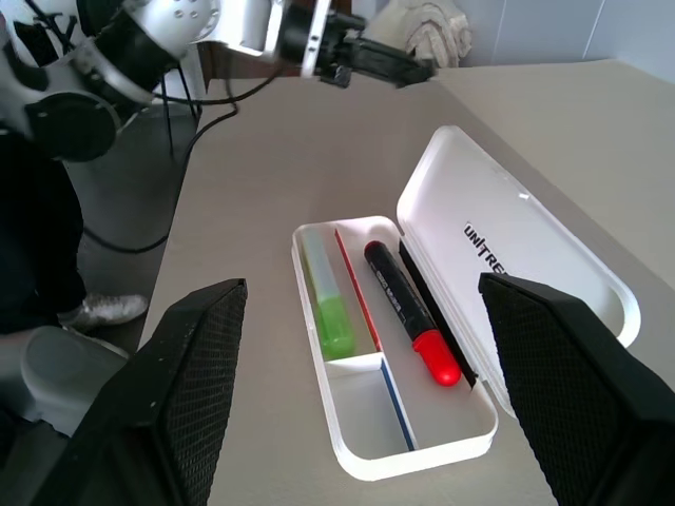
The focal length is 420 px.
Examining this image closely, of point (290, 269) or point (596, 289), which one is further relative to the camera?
point (290, 269)

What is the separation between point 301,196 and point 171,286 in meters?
0.153

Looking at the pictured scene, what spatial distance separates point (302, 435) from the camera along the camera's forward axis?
0.228 metres

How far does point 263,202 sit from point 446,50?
116.3 centimetres

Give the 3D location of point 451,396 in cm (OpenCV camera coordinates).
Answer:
(7.0, 8.5, 24.2)

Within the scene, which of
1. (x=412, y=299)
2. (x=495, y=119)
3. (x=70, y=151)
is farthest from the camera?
(x=495, y=119)

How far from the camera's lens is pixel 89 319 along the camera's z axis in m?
1.245

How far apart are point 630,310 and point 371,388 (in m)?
0.139

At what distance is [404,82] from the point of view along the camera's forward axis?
357 mm

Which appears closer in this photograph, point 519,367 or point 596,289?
point 519,367

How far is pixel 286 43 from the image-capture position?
342 millimetres

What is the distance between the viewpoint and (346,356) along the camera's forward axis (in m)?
0.251

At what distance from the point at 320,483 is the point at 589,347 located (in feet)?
0.599

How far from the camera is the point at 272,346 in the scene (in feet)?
0.900

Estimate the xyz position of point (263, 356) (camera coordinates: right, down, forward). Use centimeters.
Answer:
(-4.5, 6.8, 26.9)

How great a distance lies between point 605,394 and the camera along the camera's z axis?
0.198ft

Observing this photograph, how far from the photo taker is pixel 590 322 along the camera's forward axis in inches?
2.80

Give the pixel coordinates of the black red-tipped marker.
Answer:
[410,312]
